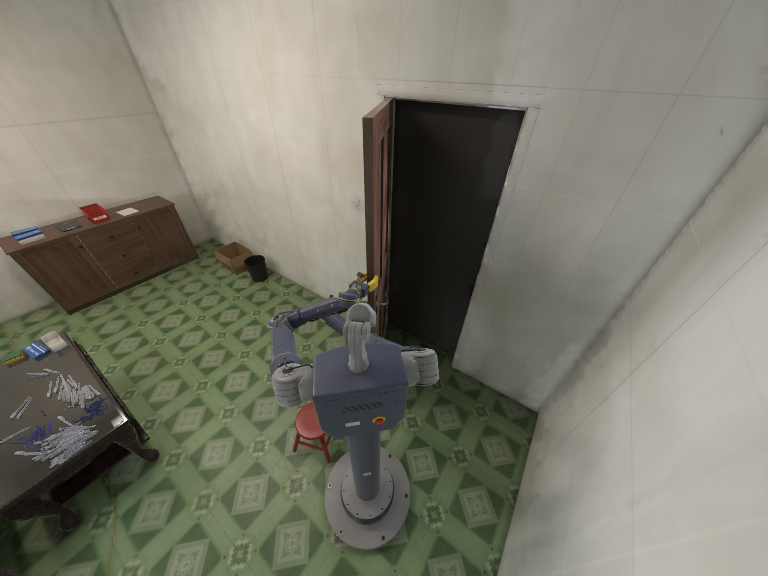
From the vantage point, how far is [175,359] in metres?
2.520

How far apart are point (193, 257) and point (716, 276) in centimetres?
466.4

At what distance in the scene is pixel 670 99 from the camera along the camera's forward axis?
0.997 m

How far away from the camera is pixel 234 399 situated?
2.233 meters

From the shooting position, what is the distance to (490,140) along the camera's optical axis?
1495 millimetres

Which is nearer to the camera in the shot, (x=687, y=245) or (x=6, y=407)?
(x=687, y=245)

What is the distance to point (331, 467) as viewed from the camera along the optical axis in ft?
6.133

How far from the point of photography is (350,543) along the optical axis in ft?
5.059

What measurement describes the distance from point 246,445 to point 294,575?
0.822m

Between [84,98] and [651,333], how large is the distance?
4.773m

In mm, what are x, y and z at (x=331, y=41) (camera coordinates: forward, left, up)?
(1598, 307, 1443)

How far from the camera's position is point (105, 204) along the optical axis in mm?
3110

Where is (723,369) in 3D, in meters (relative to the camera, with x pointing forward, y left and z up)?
(0.637, -0.793, -0.190)

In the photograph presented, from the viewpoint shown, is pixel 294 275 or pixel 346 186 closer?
pixel 346 186

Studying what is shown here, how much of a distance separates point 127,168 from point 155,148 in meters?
0.390

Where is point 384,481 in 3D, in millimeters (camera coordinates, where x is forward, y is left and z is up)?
(1694, -3, -1201)

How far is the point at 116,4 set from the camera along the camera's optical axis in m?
2.587

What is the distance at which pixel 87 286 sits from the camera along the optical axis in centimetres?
294.1

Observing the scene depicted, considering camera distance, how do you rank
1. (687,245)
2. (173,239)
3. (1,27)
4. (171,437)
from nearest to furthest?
(687,245), (171,437), (1,27), (173,239)

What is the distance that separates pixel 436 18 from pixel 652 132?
41.24 inches

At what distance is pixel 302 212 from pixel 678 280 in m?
2.545

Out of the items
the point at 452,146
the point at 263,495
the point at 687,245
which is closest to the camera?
the point at 687,245

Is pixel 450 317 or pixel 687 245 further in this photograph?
pixel 450 317
